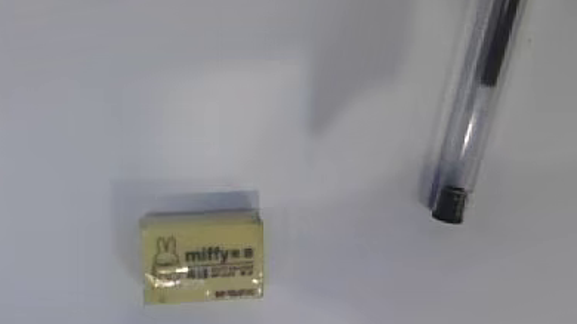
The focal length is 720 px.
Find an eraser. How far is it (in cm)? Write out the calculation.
Location: (198, 255)
Endpoints: (142, 260), (262, 254)
Size in the image = sqrt((262 - 142)**2 + (260 - 254)**2) = 120 px
Real size ~ 3.0 cm
Depth = focal length * real size / size in the image = 720 * 3.0 / 120 = 18.0 cm
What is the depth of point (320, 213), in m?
0.20
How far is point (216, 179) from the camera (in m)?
0.19
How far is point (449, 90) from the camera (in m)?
0.19
